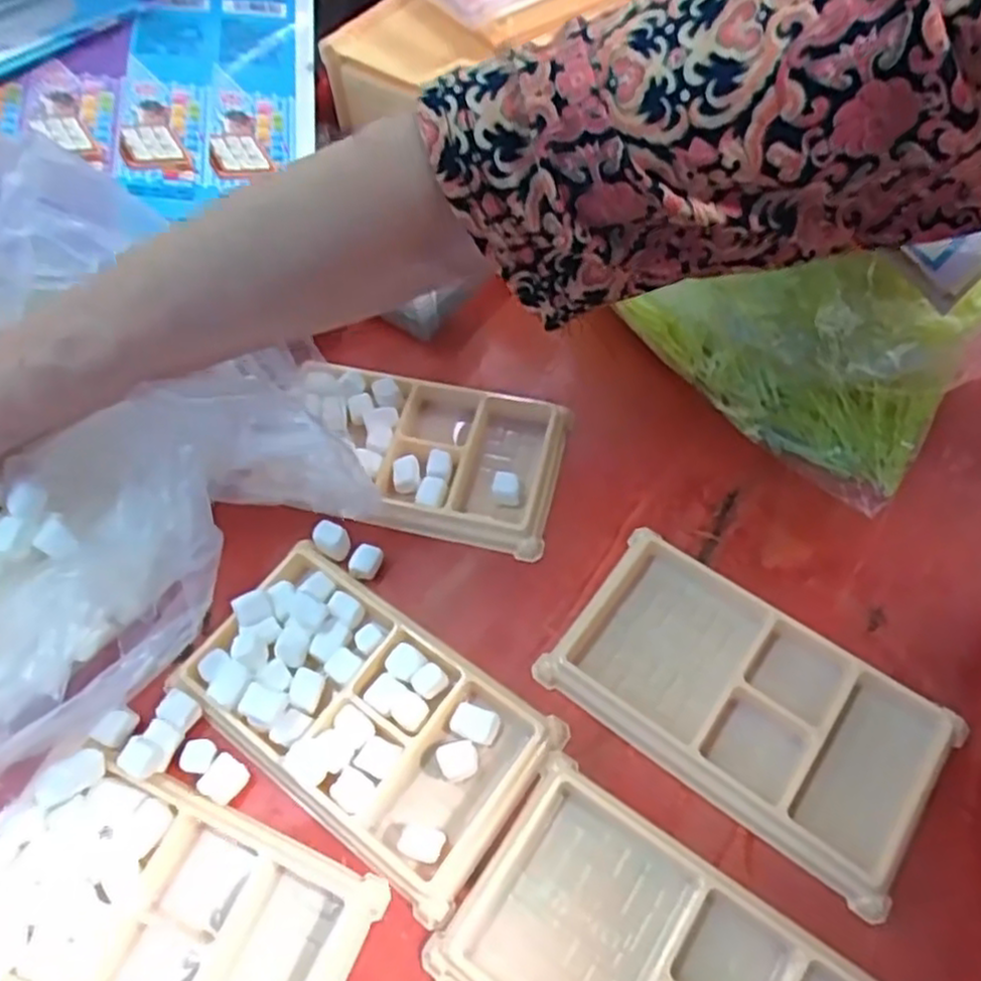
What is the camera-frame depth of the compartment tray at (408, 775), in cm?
27.7
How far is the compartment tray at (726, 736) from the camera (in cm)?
27.6
